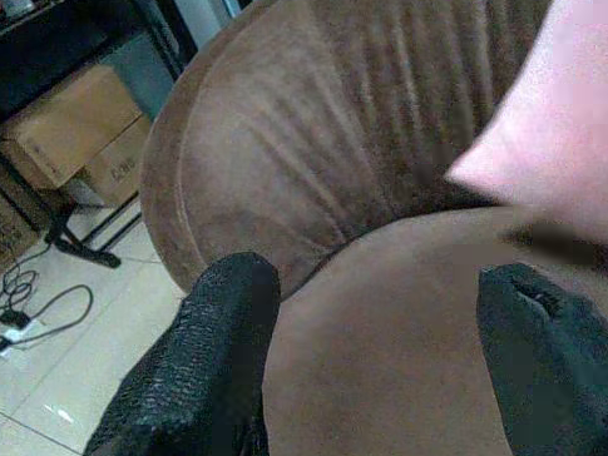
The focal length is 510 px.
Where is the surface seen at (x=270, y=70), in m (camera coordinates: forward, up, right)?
(0.676, 0.205, -0.044)

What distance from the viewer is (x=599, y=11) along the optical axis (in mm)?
382

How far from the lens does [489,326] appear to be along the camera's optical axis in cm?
9.7

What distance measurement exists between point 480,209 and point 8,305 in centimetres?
169.2

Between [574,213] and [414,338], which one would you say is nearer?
[574,213]

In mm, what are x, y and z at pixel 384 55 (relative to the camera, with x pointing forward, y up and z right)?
(664, 224, 104)

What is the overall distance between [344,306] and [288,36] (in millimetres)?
360

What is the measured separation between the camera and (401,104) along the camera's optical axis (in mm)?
676

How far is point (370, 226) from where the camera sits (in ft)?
2.523

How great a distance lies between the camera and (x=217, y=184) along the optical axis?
25.59 inches

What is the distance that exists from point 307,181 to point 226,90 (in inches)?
6.19

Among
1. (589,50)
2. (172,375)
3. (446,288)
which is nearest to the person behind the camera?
(172,375)

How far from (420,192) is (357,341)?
0.844 feet

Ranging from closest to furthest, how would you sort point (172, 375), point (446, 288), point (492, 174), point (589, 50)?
point (172, 375) < point (589, 50) < point (492, 174) < point (446, 288)

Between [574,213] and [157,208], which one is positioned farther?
[157,208]

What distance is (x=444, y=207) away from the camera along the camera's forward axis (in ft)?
2.425

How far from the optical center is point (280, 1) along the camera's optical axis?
2.282 feet

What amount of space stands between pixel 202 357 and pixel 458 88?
2.122 feet

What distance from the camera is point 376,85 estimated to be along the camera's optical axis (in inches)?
26.63

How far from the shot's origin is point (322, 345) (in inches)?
23.84

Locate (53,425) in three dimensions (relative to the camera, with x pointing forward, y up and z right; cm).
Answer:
(127.6, -48.7, -61.6)

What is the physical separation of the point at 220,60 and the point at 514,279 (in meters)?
0.648

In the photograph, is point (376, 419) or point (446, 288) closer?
point (376, 419)
